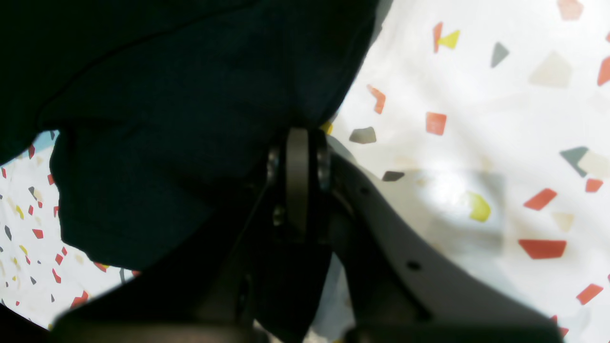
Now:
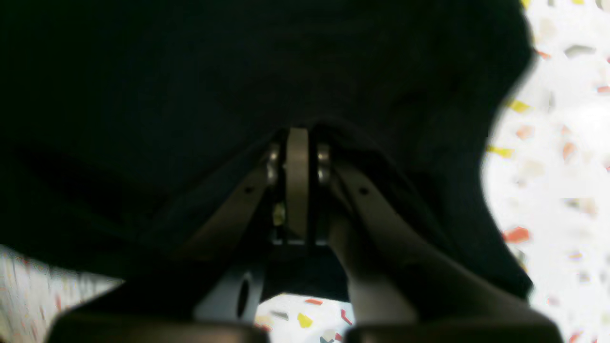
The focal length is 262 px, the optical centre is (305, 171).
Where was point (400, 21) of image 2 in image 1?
out of view
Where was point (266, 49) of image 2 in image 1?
out of view
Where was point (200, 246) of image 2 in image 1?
on the gripper
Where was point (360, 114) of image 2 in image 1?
out of view
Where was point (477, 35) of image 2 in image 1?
out of view
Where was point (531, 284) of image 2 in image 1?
out of view
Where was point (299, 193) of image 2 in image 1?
moved
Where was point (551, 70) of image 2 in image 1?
out of view
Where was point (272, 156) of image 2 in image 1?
on the gripper
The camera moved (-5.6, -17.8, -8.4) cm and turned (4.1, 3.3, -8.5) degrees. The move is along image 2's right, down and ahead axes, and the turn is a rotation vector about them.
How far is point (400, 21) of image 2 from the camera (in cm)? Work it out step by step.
Same point in image 1: out of view, so can't triangulate
Depth: about 15.2 cm
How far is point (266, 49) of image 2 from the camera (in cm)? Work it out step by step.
Same point in image 1: out of view, so can't triangulate
Depth: about 17.3 cm
